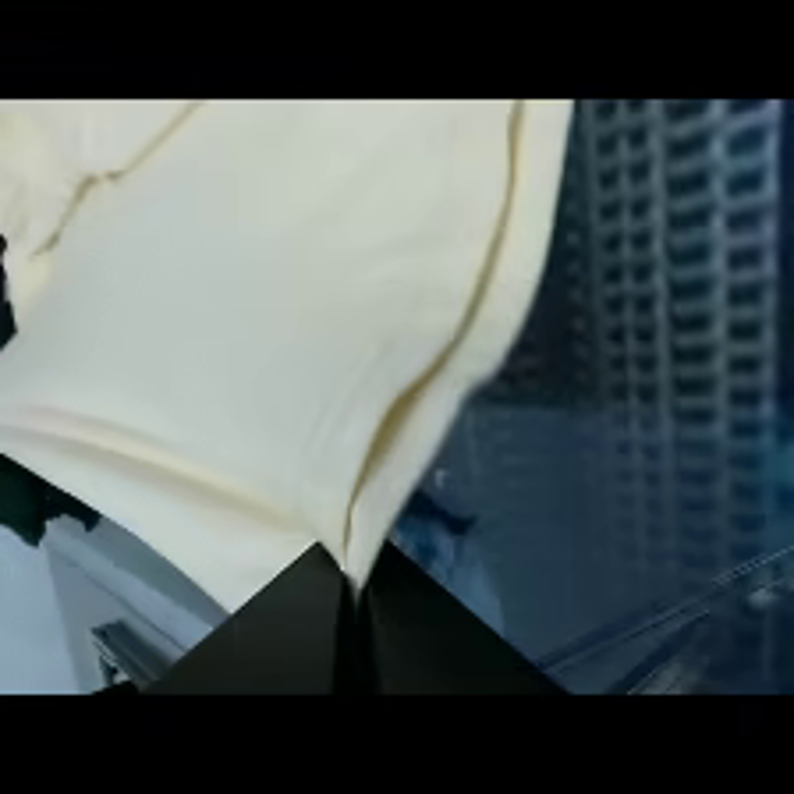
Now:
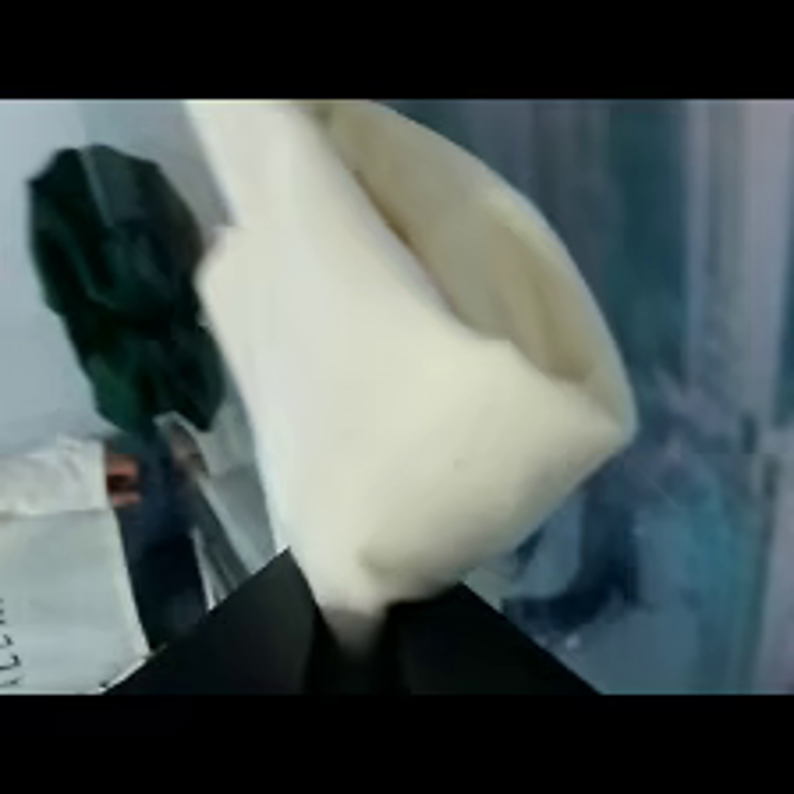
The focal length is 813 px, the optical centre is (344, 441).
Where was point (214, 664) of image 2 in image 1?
on the gripper
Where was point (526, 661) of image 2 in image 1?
on the gripper
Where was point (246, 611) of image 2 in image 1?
on the gripper
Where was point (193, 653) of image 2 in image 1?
on the gripper
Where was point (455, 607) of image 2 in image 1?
on the gripper
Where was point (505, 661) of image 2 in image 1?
on the gripper
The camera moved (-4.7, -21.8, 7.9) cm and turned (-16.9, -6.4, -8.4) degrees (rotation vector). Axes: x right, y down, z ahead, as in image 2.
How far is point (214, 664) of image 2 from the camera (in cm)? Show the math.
Same point in image 1: it moves with the camera, so can't triangulate
Depth ~ 12.9 cm
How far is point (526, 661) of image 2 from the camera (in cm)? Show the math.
Same point in image 1: it moves with the camera, so can't triangulate
Depth ~ 13.8 cm
